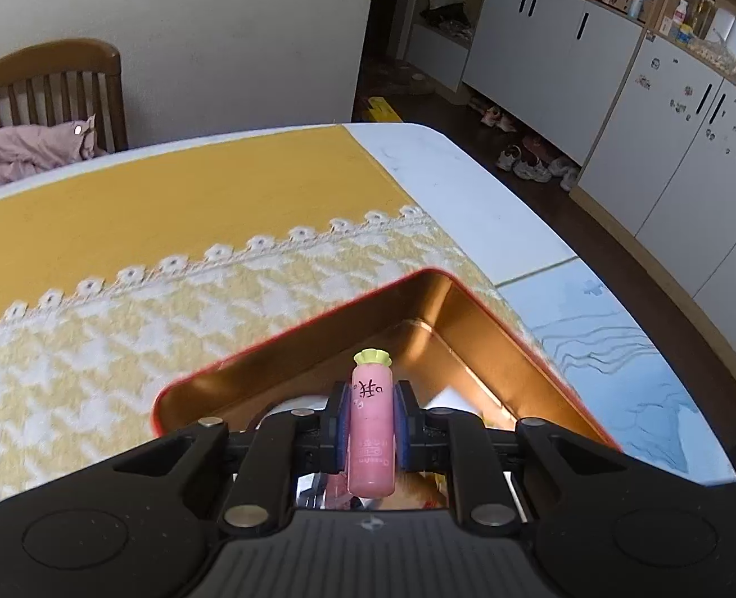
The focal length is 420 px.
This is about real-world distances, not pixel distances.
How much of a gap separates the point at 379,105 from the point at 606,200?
1.164 meters

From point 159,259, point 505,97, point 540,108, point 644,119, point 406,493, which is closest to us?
point 406,493

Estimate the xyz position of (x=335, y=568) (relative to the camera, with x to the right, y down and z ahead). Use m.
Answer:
(-0.004, 0.036, 0.048)

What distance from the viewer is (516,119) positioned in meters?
2.209

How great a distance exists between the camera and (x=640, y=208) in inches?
62.82

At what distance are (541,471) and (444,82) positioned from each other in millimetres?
2825

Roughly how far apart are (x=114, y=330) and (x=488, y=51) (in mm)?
2457

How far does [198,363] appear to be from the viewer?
0.823ft

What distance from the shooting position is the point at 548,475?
71 mm

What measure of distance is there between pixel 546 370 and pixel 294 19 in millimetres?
1109

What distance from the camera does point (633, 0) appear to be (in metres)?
1.258

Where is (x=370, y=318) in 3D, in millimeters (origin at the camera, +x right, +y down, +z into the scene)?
(1, 12, 249)

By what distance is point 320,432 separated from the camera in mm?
103

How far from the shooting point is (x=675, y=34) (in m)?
1.181

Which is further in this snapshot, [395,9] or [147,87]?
[395,9]

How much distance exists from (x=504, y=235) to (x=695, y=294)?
1694 mm

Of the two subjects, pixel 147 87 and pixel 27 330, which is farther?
pixel 147 87

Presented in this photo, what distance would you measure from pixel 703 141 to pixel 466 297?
68.73 inches

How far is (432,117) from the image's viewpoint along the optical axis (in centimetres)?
226.0

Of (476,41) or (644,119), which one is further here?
(476,41)

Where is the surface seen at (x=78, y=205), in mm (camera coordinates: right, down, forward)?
(-272, -86, 321)

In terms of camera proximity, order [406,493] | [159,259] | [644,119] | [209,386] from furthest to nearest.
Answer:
1. [644,119]
2. [159,259]
3. [406,493]
4. [209,386]

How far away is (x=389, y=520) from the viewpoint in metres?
0.059
